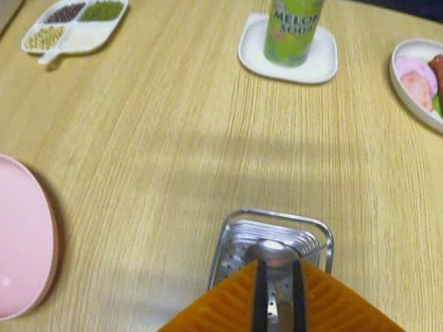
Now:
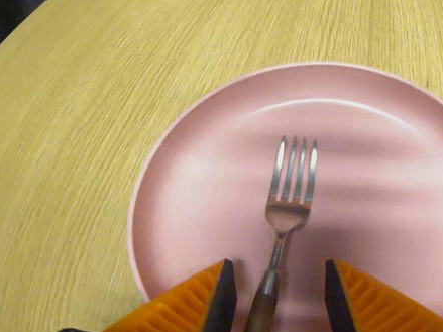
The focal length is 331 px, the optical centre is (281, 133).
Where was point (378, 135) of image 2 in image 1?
[17, 203]
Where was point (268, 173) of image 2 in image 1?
out of view
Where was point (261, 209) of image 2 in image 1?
out of view
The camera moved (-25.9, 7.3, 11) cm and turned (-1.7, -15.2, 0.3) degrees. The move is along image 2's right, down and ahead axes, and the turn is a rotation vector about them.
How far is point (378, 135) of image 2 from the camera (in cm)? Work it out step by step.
In image 1: (17, 203)
Lens distortion: too large to triangulate
Depth by eye ≈ 20.8 cm
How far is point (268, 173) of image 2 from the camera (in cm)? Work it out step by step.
In image 1: out of view, so can't triangulate
Depth by eye ≈ 19.6 cm
